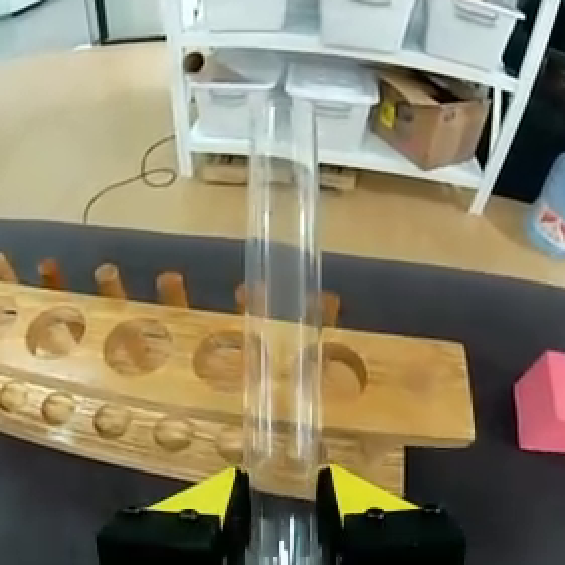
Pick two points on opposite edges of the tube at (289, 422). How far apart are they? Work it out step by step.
Real span ~ 1.8 cm
Opposite edges: (244, 422), (318, 422)
Span in the image = 318 - 244 = 74 px
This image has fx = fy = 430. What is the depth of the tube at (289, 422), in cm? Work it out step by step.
Distance = focal length * real span / span in the image = 430 * 1.8 / 74 = 10.5 cm
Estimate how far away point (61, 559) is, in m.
0.149
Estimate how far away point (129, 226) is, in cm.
139.1
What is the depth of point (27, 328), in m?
0.124
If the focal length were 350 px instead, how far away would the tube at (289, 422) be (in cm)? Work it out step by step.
Distance = focal length * real span / span in the image = 350 * 1.8 / 74 = 8.5 cm
